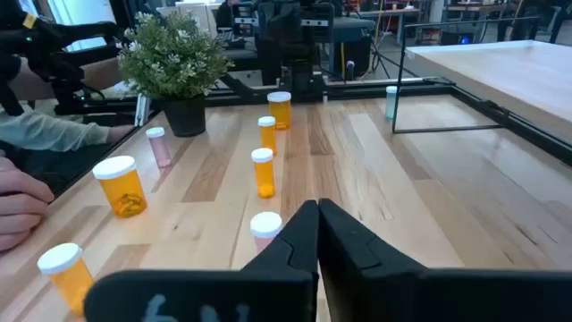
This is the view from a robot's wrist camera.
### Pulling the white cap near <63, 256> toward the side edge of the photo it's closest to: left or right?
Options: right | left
left

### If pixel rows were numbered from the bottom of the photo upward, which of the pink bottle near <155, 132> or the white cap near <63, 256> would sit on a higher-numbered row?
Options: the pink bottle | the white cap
the pink bottle

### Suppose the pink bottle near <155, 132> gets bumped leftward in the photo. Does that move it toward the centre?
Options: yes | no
no

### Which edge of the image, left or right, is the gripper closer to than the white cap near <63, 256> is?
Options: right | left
right

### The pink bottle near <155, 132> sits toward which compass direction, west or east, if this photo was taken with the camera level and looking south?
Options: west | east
east

